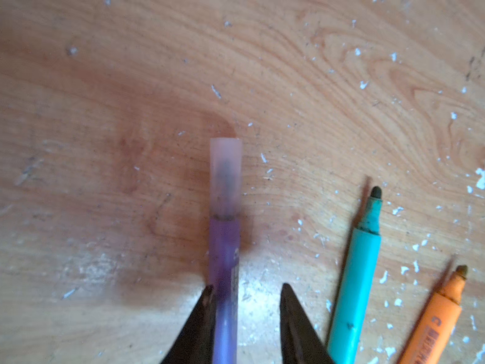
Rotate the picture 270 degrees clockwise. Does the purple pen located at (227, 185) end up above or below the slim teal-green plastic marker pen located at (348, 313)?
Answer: below
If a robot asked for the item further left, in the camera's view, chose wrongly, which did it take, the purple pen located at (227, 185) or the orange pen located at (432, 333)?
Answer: the orange pen
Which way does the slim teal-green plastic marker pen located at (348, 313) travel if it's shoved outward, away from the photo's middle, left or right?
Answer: right
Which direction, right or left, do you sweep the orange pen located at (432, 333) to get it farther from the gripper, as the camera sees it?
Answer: right
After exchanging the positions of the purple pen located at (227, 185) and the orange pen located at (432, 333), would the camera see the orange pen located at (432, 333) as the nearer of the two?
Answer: yes
